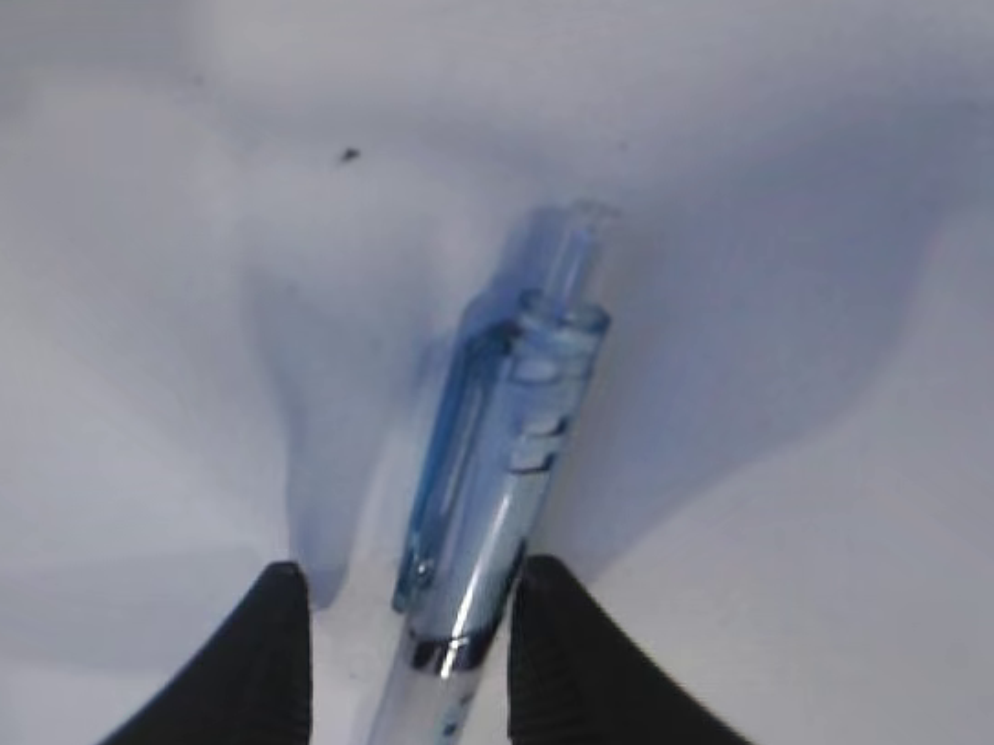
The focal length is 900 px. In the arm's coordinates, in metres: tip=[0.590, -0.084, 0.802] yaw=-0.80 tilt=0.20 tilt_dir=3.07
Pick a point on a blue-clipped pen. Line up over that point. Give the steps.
Blue-clipped pen: at (486, 522)
Spot straight below the gripper: (403, 585)
Gap right in the picture: about 0.010 m
Gap up in the picture: about 0.016 m
Picture right, in the arm's axes = (cos(yaw), sin(yaw)) = (cos(-0.80), sin(-0.80)) = (0.697, -0.717)
Picture up, in the arm's axes = (-sin(yaw), cos(yaw)) = (0.717, 0.697)
Move = gap right * picture right + gap up * picture up = 0.010 * (0.697, -0.717) + 0.016 * (0.717, 0.697) = (0.018, 0.004) m
Goal = tip + move = (0.590, -0.084) + (0.018, 0.004) = (0.608, -0.080) m
Length of the move = sqrt(0.018^2 + 0.004^2) = 0.018 m
Already lined up (within 0.02 m)? 0.018 < 0.02, so yes
